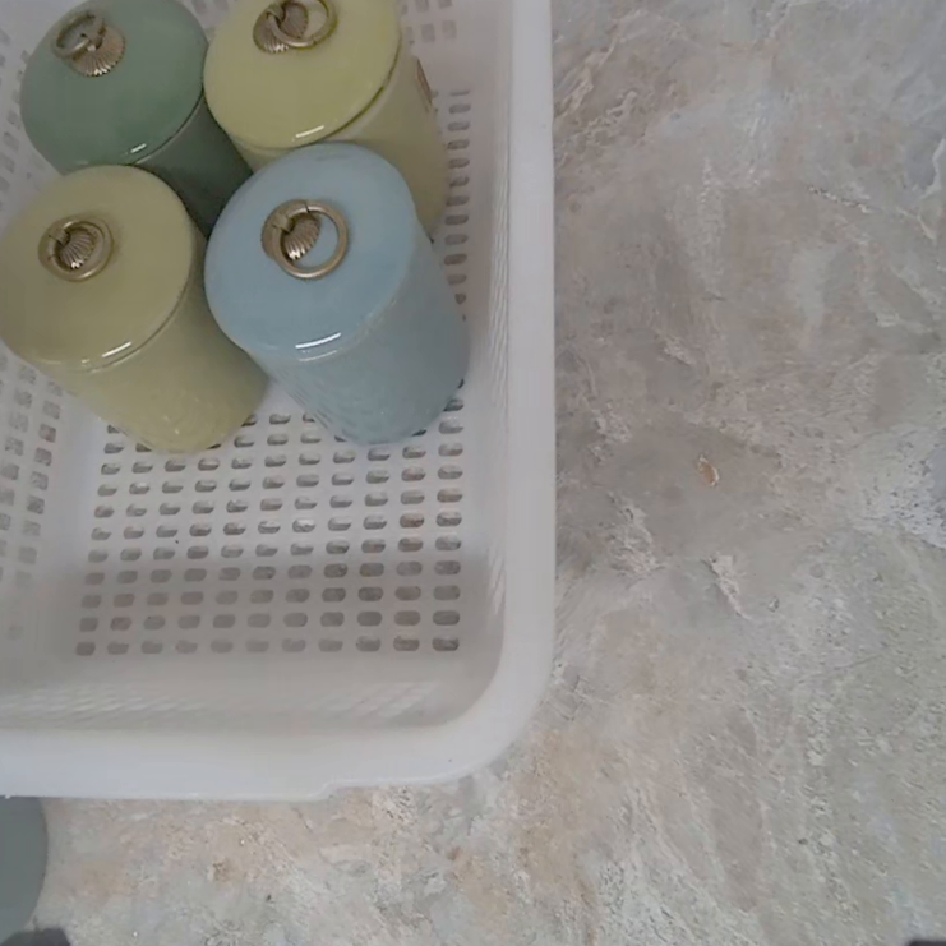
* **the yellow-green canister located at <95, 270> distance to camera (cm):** 30.7
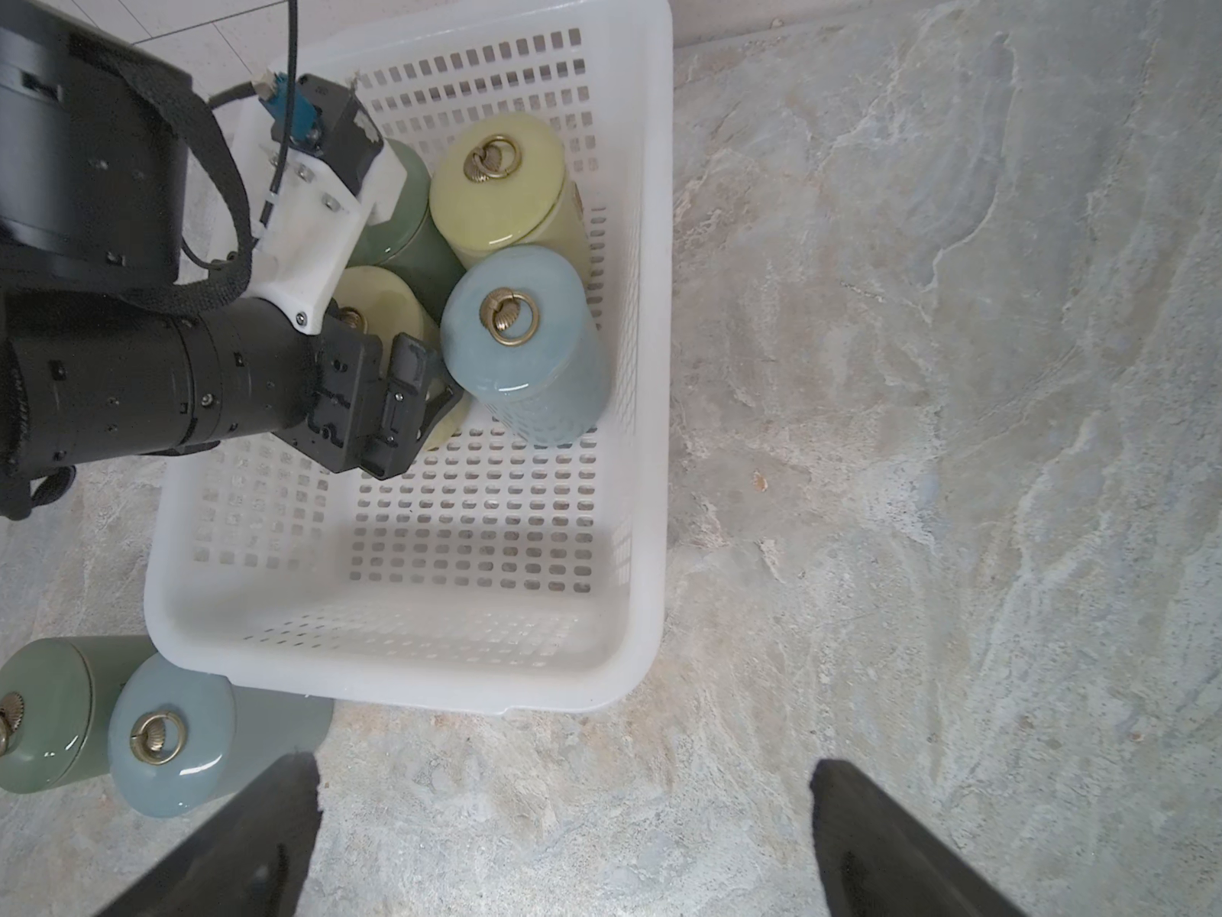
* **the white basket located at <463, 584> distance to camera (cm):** 33.9
